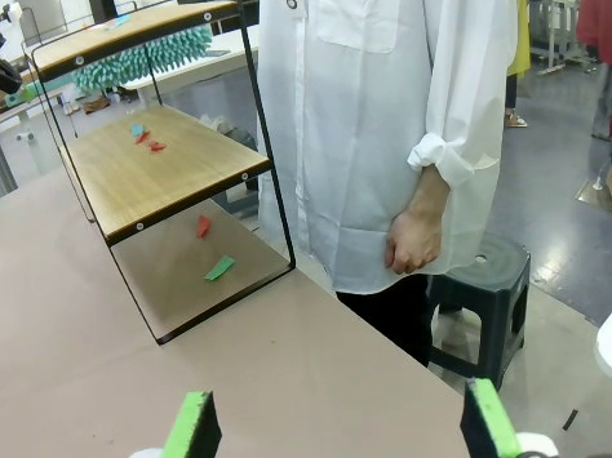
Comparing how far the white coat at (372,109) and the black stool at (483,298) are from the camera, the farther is the black stool.
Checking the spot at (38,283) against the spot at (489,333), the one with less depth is the spot at (38,283).
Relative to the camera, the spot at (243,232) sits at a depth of 28 inches.
